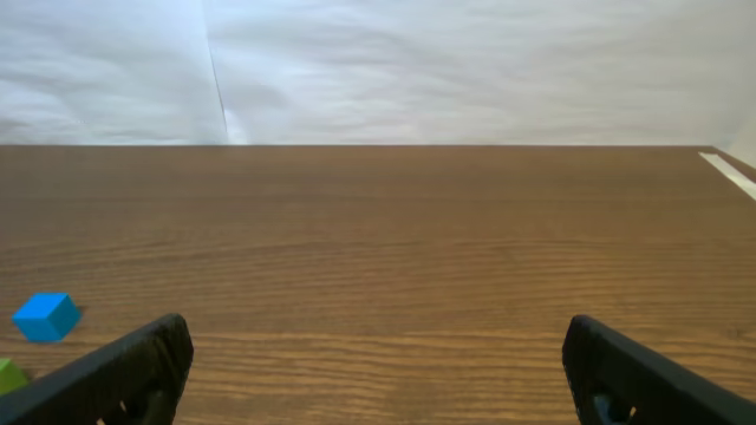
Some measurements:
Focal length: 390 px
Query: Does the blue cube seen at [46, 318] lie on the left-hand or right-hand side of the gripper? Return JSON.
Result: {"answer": "left"}
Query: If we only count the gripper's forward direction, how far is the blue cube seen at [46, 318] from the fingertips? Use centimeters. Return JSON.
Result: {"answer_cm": 14.3}
